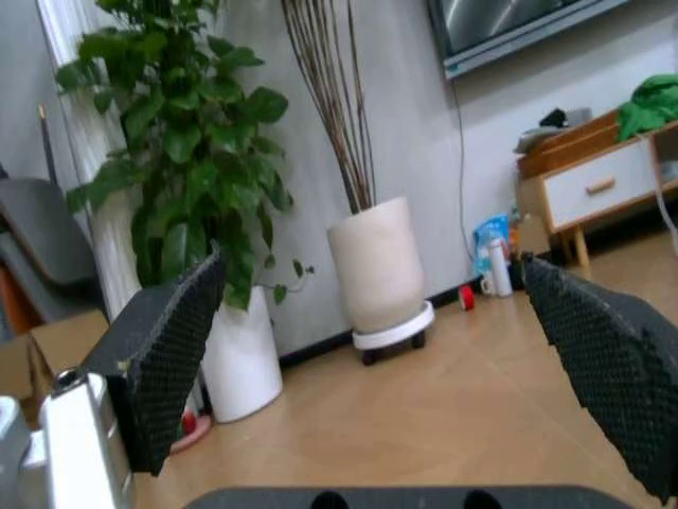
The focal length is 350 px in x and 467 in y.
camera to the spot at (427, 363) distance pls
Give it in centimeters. 133.5cm
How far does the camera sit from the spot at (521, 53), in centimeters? 193.9cm
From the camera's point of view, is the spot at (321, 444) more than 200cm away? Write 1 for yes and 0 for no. 0
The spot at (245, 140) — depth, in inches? 56.0in
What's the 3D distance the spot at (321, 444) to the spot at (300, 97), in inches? 59.4in
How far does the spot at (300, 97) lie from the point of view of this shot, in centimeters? 202.7cm
